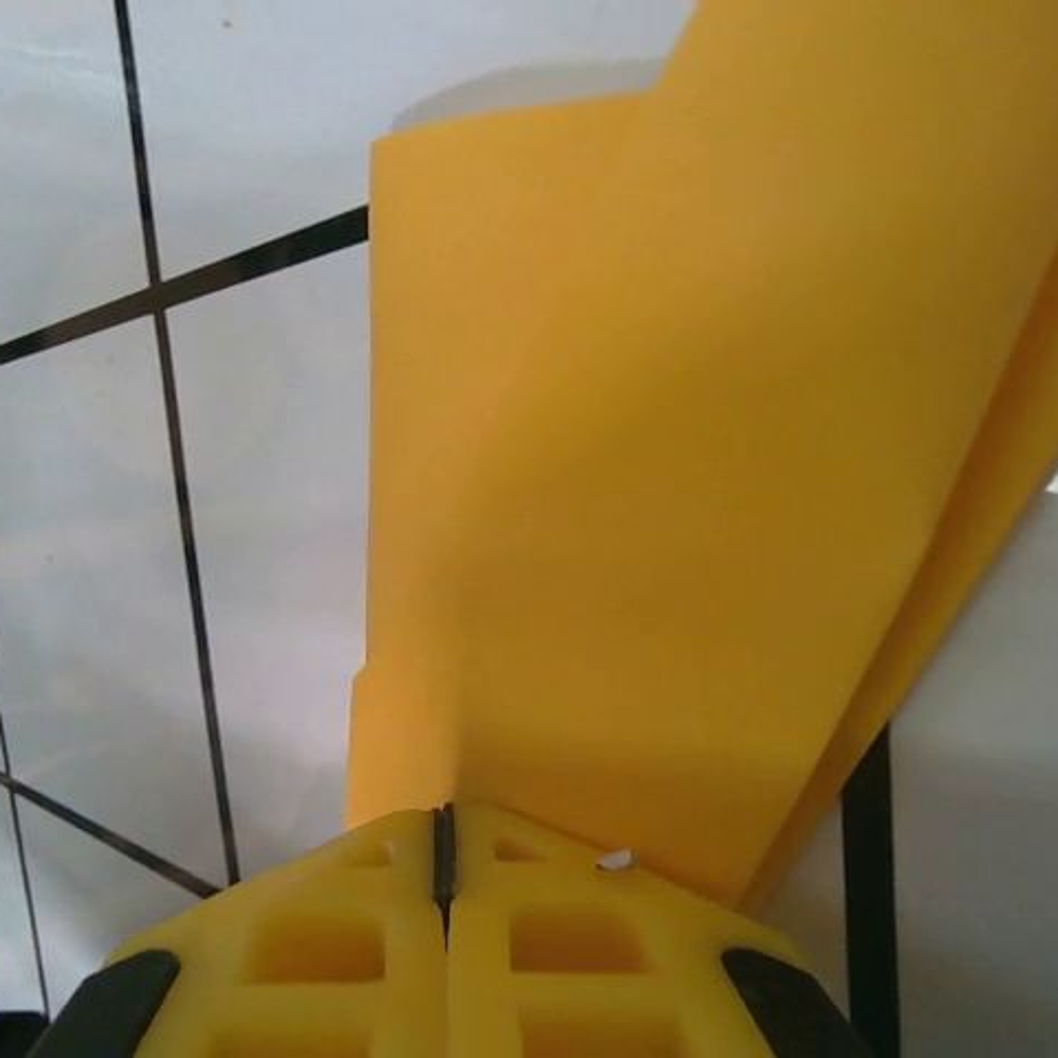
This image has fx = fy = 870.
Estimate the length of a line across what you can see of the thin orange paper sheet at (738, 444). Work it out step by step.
True size ≈ 6.4 cm
Edges: (372, 430), (1048, 456)
Size in pixels = sqrt((1048 - 372)^2 + (456 - 430)^2) = 676 px
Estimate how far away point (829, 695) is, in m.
0.07
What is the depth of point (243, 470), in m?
0.12
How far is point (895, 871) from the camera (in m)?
0.07
